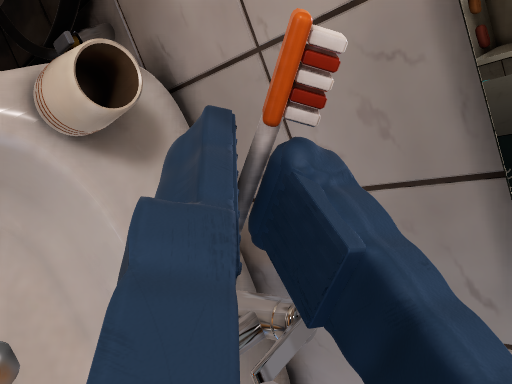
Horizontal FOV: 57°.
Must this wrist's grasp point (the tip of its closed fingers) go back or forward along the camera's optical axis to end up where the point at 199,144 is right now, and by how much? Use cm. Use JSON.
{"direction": "back", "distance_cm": 2.8}

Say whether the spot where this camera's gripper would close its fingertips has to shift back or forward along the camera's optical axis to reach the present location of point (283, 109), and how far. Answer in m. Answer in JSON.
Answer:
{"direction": "back", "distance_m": 0.026}

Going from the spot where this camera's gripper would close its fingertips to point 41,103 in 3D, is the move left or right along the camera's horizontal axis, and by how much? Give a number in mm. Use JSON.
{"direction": "left", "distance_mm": 186}

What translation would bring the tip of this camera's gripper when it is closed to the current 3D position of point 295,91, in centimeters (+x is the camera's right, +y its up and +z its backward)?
(2.0, 1.5, 2.8)

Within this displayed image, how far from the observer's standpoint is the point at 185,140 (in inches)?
5.20

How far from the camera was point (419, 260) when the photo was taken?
0.10 meters

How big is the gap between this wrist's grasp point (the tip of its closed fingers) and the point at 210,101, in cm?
39.2

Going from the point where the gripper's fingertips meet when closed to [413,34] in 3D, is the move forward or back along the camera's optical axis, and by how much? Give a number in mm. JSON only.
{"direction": "forward", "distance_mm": 190}

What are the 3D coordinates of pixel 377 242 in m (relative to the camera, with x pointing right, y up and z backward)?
(0.028, -0.012, -0.107)

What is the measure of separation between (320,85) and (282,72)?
0.01m

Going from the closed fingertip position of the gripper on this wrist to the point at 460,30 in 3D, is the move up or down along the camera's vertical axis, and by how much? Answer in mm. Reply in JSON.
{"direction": "up", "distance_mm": 98}

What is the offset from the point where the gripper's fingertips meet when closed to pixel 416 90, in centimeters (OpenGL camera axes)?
(13.1, 6.5, -20.6)

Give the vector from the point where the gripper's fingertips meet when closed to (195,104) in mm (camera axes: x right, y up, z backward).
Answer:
(-61, 91, -401)

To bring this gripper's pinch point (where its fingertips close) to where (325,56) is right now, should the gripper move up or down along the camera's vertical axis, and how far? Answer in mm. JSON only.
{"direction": "up", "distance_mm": 23}

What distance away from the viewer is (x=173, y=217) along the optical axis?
3.51 inches

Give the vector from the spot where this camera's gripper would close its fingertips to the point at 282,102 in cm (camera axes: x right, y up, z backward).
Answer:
(1.7, 1.2, 2.8)

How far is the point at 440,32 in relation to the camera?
32.7cm

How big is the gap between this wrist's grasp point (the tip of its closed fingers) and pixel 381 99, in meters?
0.26

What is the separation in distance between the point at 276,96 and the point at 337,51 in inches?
0.74

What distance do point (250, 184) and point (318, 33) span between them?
45mm
